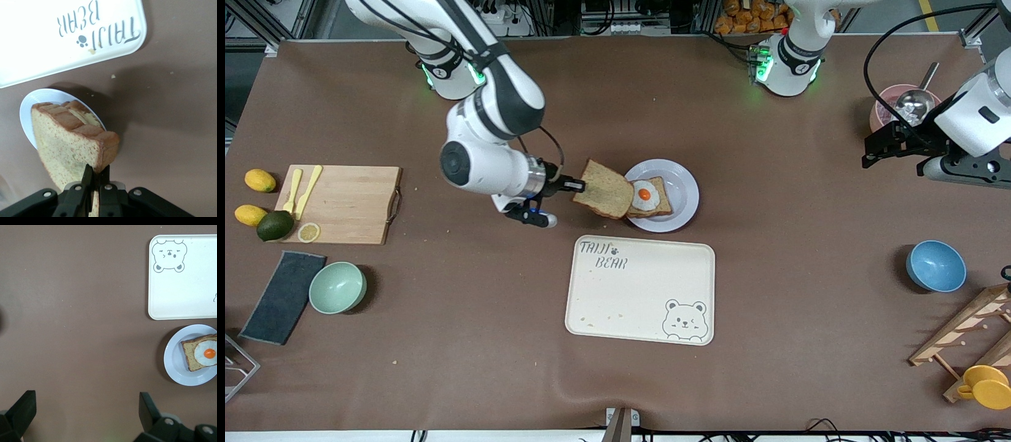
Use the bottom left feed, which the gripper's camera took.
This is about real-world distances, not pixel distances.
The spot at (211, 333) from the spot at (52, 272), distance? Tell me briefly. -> Estimated: 56.3 cm.
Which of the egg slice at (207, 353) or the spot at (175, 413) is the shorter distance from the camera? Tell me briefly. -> I'd say the egg slice at (207, 353).
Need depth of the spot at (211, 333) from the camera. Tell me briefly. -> Roughly 60.4 cm from the viewpoint.
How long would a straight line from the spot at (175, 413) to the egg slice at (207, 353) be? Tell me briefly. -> Approximately 27.0 cm.
